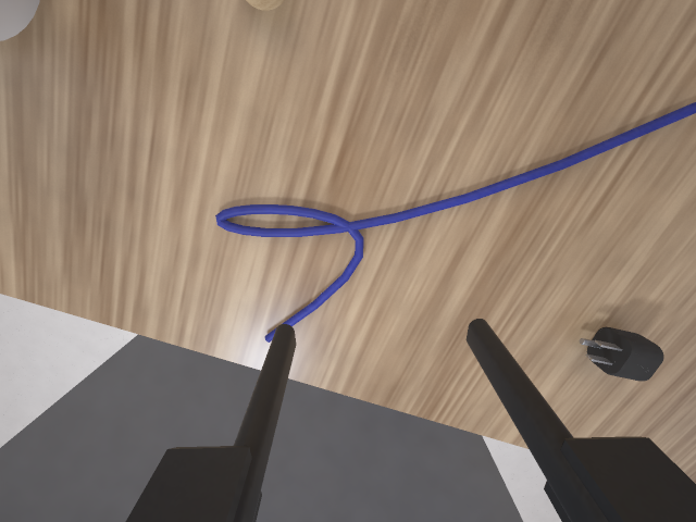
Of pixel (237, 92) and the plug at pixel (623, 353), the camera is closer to pixel (237, 92).
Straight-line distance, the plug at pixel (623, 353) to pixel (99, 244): 38.2 cm.
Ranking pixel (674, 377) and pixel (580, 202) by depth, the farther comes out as pixel (674, 377).
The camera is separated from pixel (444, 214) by 19.1 cm.
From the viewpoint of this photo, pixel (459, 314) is 21.7 cm away.
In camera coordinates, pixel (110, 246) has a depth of 20.0 cm.
